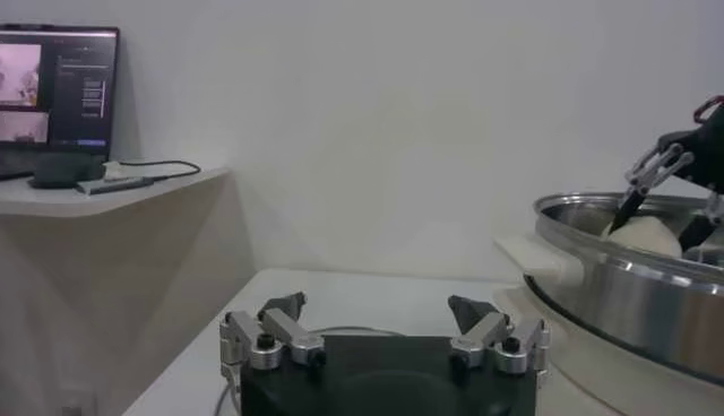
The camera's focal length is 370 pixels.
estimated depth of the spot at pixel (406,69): 66.0 cm
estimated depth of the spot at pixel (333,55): 67.0 cm
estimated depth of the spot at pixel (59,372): 89.0 cm
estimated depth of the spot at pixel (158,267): 79.6 cm
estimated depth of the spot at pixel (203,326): 81.3 cm
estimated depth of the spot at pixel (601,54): 61.8 cm
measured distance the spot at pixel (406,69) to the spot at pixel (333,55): 13.5 cm
